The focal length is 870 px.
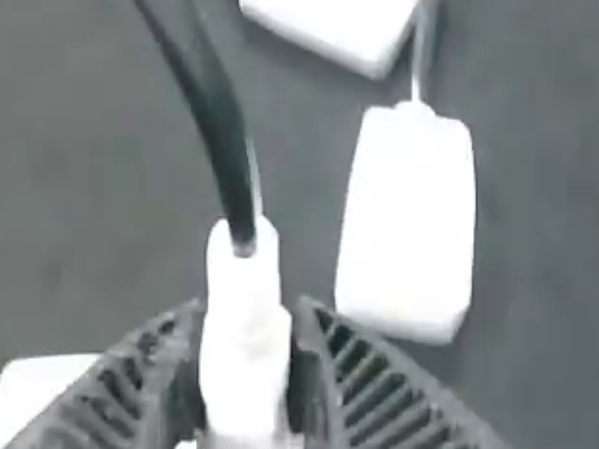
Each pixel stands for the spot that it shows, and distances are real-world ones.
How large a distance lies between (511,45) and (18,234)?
6.04 inches

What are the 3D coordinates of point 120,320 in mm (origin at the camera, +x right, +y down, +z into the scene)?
(-44, 24, 217)

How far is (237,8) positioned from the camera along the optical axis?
27.2 centimetres

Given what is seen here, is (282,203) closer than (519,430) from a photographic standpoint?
No

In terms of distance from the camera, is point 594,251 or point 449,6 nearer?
point 594,251

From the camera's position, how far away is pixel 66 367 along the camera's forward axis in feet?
0.650

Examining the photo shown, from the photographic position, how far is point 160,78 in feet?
0.844

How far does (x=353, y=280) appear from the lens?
208 mm

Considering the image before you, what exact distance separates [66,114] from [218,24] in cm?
5.4

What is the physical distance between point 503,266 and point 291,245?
55 mm

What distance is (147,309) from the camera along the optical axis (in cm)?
21.9

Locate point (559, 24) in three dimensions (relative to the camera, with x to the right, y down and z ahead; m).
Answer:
(0.081, -0.062, 0.270)

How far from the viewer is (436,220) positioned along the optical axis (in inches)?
8.32

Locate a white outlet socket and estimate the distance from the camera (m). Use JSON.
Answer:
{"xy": [35, 384], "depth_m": 0.193}

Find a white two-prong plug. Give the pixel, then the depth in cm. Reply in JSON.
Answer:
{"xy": [245, 355], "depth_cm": 11.8}

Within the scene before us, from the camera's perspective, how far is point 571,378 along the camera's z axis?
0.694ft

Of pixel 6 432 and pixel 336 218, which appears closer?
pixel 6 432

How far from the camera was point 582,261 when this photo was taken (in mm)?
228

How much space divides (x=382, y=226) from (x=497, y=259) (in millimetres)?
37
